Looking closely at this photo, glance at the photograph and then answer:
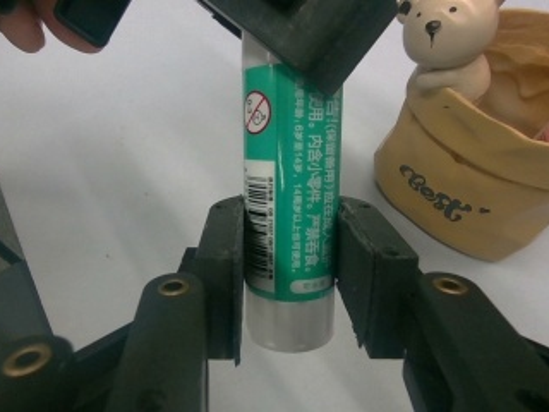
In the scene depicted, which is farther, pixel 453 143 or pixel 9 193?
pixel 9 193

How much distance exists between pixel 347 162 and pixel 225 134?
7.8 cm

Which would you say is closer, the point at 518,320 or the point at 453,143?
the point at 453,143

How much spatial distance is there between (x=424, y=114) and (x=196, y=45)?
0.216 meters

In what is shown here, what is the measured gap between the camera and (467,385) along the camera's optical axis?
1.99 inches

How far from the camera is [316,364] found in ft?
0.514

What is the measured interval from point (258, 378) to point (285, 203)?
0.105 meters

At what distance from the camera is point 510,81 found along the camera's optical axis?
167 mm

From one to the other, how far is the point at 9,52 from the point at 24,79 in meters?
0.052

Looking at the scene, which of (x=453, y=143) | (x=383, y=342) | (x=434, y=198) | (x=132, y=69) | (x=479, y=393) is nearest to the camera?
(x=479, y=393)

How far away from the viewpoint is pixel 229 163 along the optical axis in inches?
8.73

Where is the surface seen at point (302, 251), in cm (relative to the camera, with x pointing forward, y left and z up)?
(8.4, -0.6, -1.0)

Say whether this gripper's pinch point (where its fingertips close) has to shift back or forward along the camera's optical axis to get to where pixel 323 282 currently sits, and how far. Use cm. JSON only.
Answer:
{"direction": "back", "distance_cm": 2.4}

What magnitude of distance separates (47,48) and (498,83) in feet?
1.116

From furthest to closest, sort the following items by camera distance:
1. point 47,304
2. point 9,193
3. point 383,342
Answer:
point 9,193, point 47,304, point 383,342

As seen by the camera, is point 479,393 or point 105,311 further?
point 105,311

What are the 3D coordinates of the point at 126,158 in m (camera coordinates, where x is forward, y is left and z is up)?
(0.232, 0.094, 0.030)

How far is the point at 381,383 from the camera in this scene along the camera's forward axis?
151mm

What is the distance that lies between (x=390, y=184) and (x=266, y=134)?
11.4 centimetres

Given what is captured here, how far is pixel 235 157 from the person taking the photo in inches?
8.83

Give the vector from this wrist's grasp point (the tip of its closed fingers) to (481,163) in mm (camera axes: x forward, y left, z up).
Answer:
(18, -67, 21)

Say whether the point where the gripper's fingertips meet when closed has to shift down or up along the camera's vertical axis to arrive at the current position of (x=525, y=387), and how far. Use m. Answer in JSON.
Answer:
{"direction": "down", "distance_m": 0.016}

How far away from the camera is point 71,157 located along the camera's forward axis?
0.238m

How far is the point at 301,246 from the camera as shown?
0.275ft

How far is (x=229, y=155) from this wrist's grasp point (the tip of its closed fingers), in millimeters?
123

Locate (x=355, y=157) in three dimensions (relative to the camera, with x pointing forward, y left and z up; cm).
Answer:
(21.6, -4.6, 2.8)

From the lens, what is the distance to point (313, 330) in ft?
0.298
